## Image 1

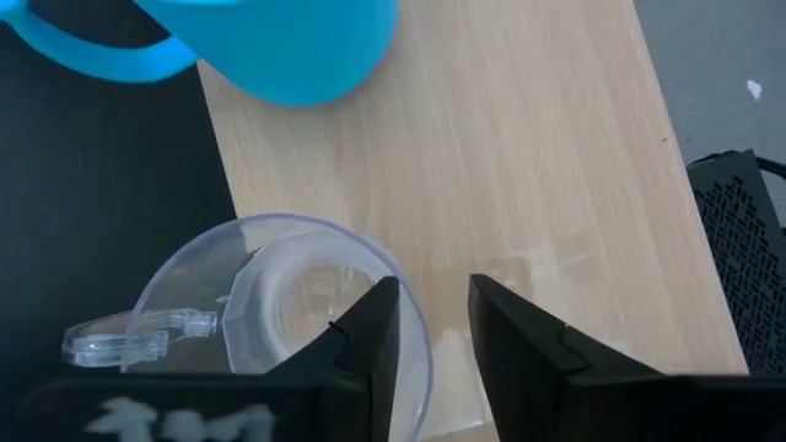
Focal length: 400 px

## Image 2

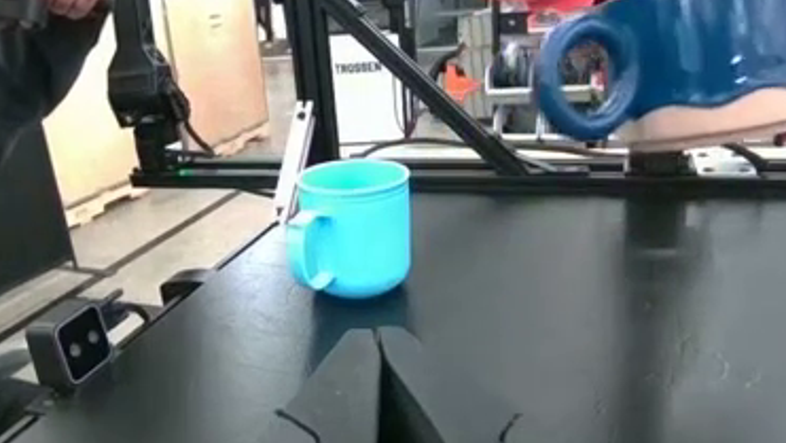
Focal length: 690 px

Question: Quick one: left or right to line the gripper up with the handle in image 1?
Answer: left

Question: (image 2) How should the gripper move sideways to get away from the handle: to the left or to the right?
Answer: left

